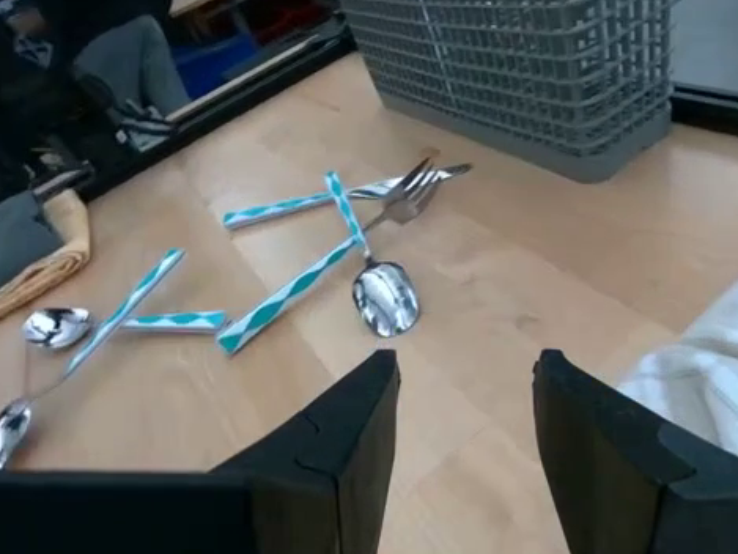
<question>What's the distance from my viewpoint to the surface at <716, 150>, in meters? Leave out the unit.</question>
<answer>0.31</answer>
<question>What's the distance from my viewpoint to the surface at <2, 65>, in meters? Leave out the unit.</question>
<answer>0.58</answer>
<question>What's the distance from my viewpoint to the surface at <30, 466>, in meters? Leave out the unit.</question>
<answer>0.34</answer>
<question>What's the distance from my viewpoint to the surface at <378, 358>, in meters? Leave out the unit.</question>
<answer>0.10</answer>
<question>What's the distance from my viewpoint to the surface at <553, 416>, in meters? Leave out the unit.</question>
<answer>0.09</answer>
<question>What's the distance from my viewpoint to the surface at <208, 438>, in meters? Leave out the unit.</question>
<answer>0.30</answer>
